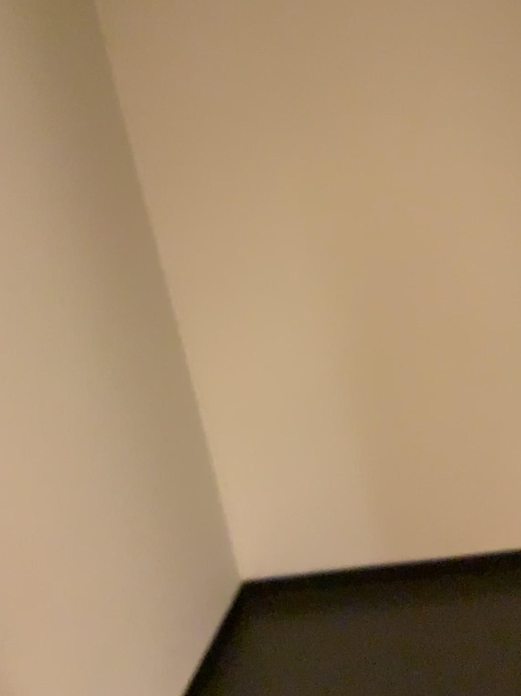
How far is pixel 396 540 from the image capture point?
10.5ft

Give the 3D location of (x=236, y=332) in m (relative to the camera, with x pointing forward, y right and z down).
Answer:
(3.19, -0.10, -0.07)

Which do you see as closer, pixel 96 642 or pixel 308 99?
pixel 96 642

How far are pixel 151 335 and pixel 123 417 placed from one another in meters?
0.48

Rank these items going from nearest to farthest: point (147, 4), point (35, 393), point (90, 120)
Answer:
point (35, 393)
point (90, 120)
point (147, 4)

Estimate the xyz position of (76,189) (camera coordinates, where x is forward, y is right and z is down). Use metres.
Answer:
(2.61, -0.64, -0.55)

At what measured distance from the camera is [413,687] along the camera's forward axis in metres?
2.42

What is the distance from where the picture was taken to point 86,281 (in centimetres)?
254

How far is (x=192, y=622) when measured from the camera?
9.31 feet

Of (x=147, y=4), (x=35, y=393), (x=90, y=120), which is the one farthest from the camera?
(x=147, y=4)

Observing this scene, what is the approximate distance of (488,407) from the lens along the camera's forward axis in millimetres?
3005

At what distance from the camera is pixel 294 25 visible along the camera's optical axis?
291cm

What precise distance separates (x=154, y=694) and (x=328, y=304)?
1.59 meters

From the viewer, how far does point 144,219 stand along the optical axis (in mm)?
3136

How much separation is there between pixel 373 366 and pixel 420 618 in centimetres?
100

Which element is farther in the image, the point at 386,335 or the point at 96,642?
the point at 386,335

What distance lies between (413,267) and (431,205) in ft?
0.82

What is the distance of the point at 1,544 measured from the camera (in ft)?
5.93

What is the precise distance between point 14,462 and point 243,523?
5.21 ft

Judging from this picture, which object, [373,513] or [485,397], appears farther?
[373,513]

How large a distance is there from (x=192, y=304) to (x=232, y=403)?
465 millimetres

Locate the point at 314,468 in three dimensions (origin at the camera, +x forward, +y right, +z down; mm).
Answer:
(3217, 237, 525)

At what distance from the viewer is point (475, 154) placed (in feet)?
9.34
